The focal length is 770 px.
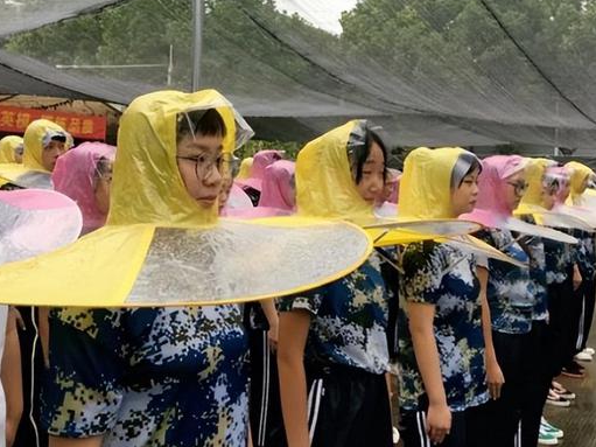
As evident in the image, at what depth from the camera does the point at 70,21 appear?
554cm

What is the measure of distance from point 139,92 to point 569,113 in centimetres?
395

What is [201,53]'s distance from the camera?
5546 millimetres

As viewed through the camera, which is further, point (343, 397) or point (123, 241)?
point (343, 397)

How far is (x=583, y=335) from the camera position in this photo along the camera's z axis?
654 cm

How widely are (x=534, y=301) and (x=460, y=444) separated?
1.35m

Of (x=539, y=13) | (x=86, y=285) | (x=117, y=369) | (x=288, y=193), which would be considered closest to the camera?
(x=86, y=285)

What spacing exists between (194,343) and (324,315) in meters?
0.83

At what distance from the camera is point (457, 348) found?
2.66 metres

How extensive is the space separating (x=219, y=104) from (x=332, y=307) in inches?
35.6

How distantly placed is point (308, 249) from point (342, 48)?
484 cm

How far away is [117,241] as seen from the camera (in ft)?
4.44

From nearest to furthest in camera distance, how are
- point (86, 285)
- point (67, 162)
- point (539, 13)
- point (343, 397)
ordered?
point (86, 285) → point (343, 397) → point (67, 162) → point (539, 13)

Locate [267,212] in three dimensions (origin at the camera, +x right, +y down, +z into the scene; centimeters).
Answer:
(-17, -6, 436)

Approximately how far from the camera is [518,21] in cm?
534

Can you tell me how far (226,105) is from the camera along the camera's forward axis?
149 cm

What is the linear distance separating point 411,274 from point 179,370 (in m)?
1.30

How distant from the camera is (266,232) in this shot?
4.80ft

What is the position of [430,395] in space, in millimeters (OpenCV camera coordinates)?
(428, 553, 2514)

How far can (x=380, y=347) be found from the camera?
2251mm

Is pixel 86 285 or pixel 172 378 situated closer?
pixel 86 285

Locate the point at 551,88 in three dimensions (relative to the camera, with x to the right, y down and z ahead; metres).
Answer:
(2.09, -1.12, 6.45)

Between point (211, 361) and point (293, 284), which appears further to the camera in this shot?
point (211, 361)
